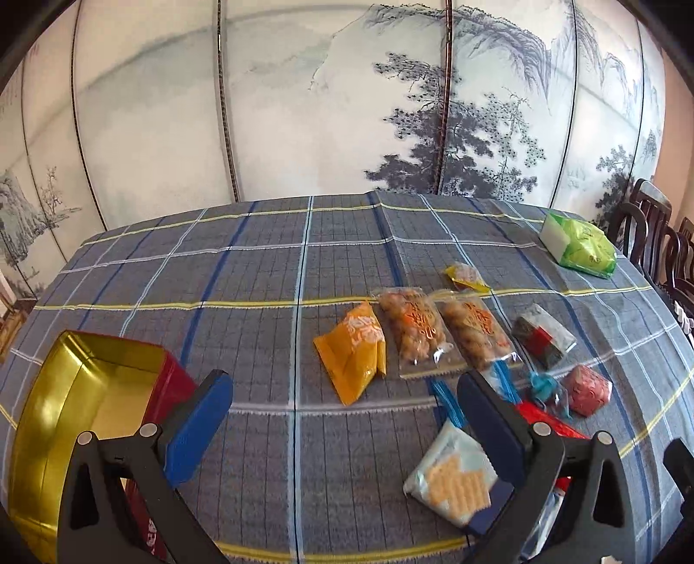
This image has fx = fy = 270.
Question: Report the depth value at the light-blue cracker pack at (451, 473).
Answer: The estimated depth of the light-blue cracker pack at (451, 473) from the camera is 12.6 centimetres.

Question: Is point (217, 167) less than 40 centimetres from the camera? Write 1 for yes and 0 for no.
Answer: 0

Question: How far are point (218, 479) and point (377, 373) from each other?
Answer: Between point (218, 479) and point (377, 373), the distance is 14.4 centimetres.

